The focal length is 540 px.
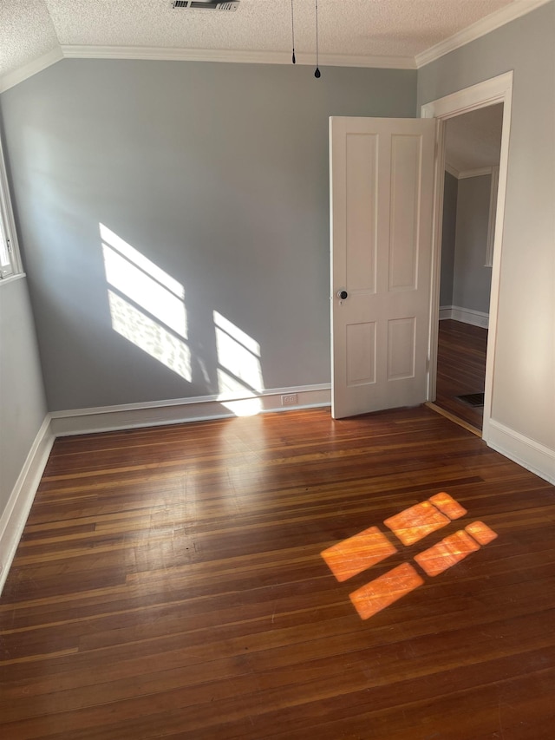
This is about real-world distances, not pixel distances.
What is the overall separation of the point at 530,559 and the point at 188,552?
1.59m

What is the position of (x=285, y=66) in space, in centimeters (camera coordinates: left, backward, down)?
(-6, -393, -221)

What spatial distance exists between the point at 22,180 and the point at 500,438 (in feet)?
12.0

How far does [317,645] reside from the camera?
2.01 metres

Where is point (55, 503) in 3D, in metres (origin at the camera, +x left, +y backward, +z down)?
(1.28, -3.11, 0.77)

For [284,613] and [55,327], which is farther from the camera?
[55,327]

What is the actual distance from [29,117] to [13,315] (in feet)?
4.57

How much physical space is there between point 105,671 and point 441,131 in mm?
4011

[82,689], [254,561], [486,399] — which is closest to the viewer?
[82,689]

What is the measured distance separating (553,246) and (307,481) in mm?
1930

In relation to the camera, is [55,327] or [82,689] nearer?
[82,689]

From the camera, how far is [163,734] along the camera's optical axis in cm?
168

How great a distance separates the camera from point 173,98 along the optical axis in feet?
12.4

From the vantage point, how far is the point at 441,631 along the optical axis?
6.76 feet

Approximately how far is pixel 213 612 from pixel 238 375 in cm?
234

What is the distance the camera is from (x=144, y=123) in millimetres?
3777

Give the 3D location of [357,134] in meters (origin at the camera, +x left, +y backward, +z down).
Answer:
(-0.57, -3.80, -1.66)

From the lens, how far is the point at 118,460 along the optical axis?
367 centimetres

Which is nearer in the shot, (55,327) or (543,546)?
(543,546)

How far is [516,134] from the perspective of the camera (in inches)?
124

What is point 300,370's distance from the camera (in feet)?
14.7

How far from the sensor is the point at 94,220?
385cm

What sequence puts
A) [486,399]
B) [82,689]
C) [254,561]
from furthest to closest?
1. [486,399]
2. [254,561]
3. [82,689]
